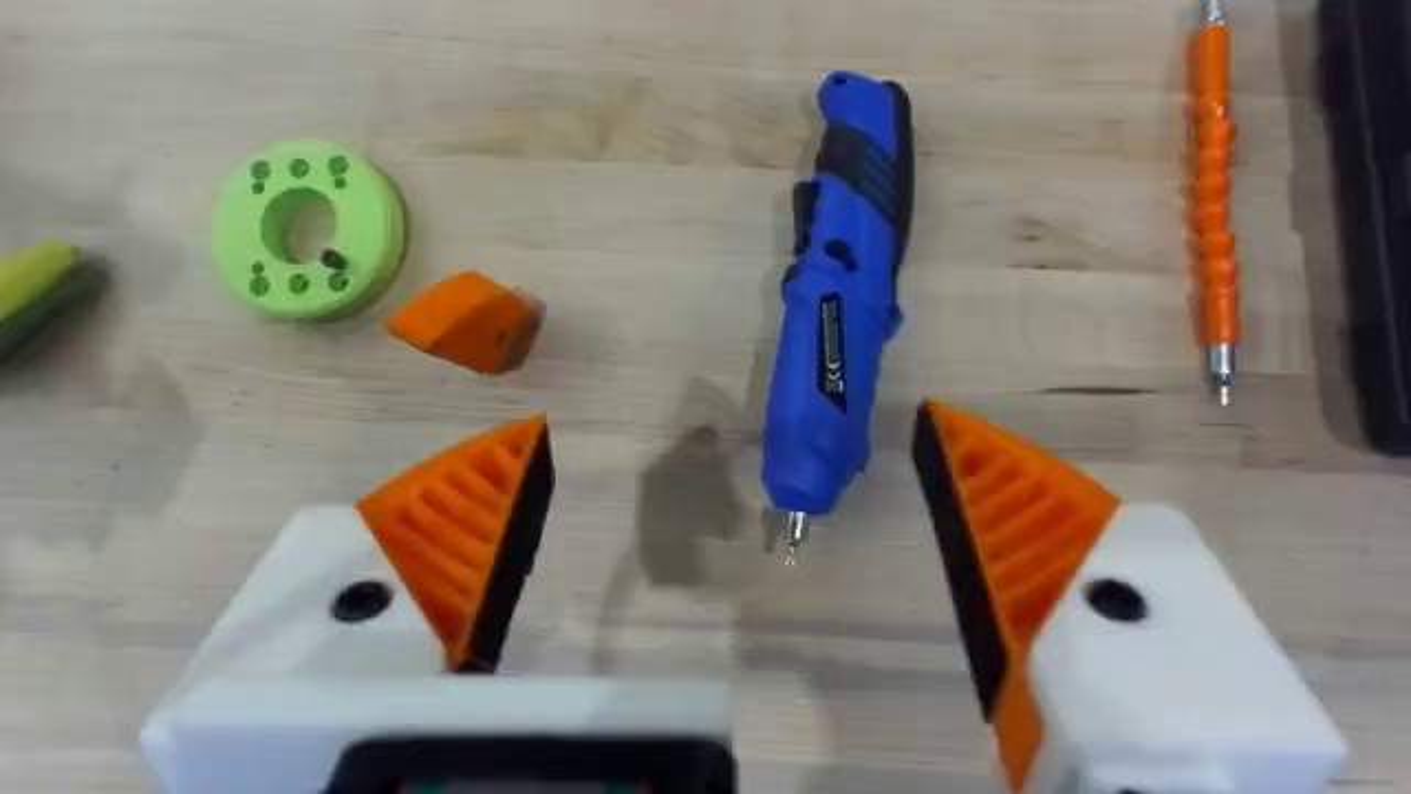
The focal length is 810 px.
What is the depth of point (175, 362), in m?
0.40
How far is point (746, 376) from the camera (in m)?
0.39
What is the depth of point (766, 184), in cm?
40.3
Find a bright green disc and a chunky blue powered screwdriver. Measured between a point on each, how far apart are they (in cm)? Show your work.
Bright green disc: at (305, 173), depth ≈ 39.7 cm
Chunky blue powered screwdriver: at (854, 197), depth ≈ 36.2 cm
Offset in the image plane ≈ 26.5 cm
Depth offset = 39.7 - 36.2 = 3.5 cm
Distance = √(offset in the image plane² + depth offset²) = √(26.5² + 3.5²) = 26.7 cm
